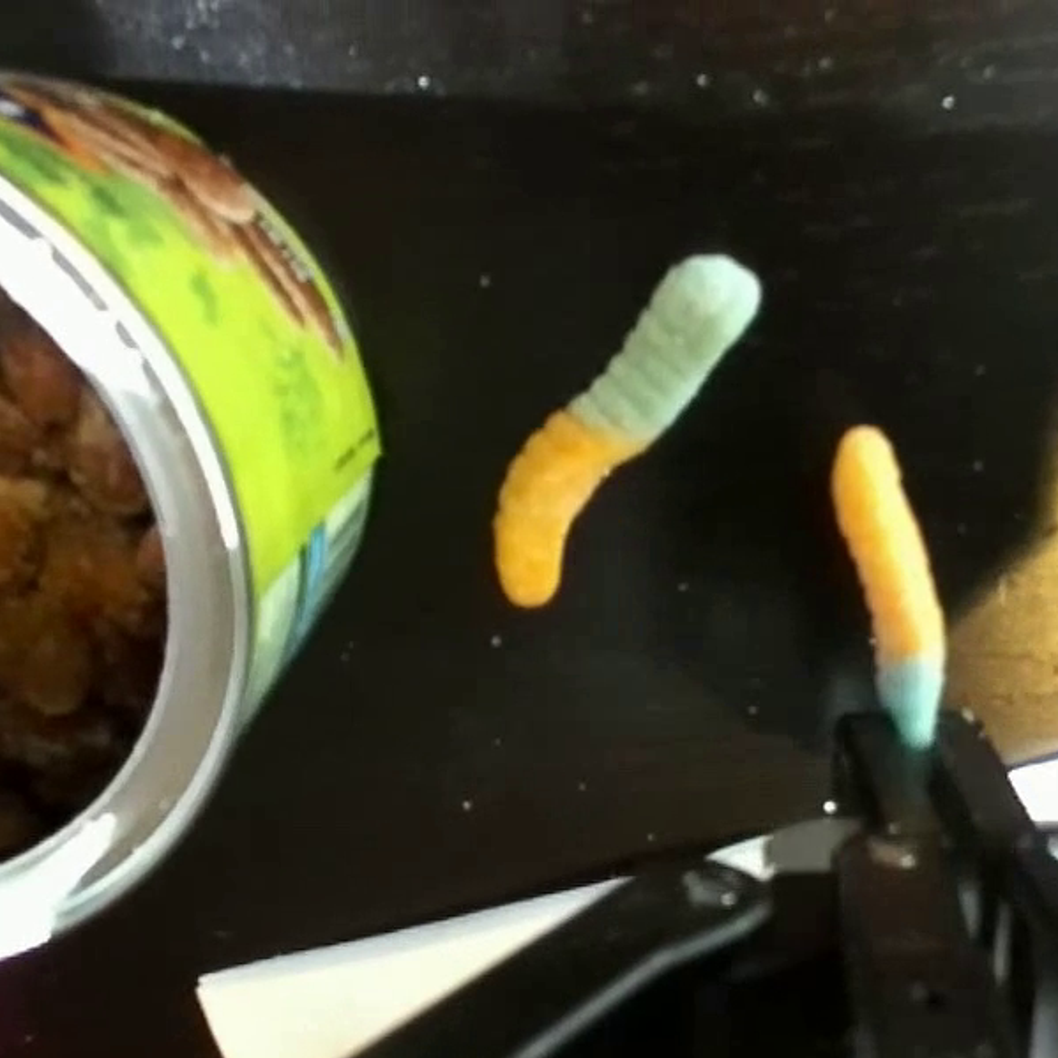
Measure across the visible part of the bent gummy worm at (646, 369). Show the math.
Physical size ~ 5.1 cm
Edges: (498, 577), (726, 258)
Size in the image = sqrt((726 - 498)**2 + (577 - 258)**2) = 392 px
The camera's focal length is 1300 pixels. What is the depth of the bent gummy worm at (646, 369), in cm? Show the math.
Distance from the camera = focal length * physical size / size in the image = 1300 * 5.1 / 392 = 16.9 cm
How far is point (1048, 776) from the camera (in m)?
0.193
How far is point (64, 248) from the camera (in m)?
0.104
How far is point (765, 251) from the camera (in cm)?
16.5
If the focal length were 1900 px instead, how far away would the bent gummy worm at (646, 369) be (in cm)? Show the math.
Distance from the camera = focal length * physical size / size in the image = 1900 * 5.1 / 392 = 24.7 cm
